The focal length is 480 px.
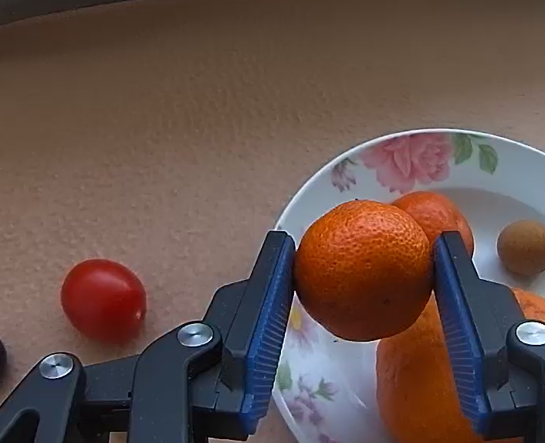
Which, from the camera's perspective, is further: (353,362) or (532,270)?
(532,270)

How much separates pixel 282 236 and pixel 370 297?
27 millimetres

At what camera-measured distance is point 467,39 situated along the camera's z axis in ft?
0.987

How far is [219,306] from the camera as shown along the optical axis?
3.89 inches

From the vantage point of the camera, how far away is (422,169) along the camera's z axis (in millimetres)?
211

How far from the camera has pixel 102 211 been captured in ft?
0.690

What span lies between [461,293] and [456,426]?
0.048 metres

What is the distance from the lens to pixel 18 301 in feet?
0.600

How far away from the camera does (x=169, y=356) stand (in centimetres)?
8.3

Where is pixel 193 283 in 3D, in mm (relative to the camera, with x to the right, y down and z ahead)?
(-33, 26, 197)

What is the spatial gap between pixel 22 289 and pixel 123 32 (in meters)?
0.167

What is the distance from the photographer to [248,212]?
21.8 centimetres

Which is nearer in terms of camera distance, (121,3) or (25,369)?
(25,369)

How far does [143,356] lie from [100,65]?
0.721ft

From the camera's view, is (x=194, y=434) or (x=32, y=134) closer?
(x=194, y=434)

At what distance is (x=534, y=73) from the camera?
0.291 meters

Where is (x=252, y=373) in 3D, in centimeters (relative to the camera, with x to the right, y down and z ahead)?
(-0.4, 2.7, 8.2)

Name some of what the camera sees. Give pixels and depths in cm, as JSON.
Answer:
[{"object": "brown longan", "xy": [526, 247], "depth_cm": 18.7}, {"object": "cherry tomato", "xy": [104, 298], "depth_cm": 16.6}, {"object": "small mandarin", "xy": [444, 216], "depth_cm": 17.6}]
